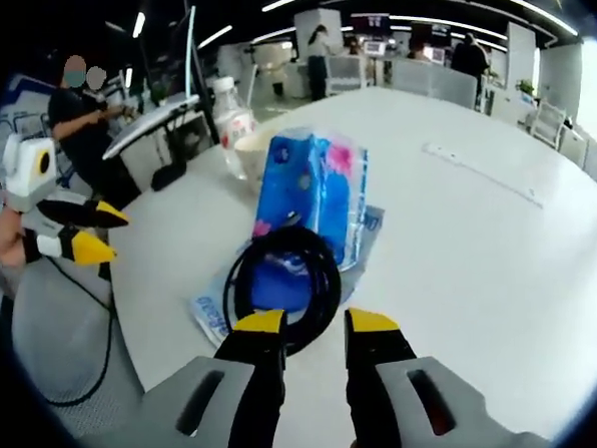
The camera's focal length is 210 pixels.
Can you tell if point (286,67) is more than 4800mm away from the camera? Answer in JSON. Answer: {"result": false}
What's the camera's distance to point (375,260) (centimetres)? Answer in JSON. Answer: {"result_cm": 20.9}
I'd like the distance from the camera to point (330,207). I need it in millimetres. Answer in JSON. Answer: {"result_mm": 196}
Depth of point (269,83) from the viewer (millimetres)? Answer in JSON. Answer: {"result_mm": 3869}
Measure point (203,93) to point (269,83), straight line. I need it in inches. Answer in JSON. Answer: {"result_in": 169.9}
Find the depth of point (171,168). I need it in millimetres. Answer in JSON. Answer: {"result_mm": 413}
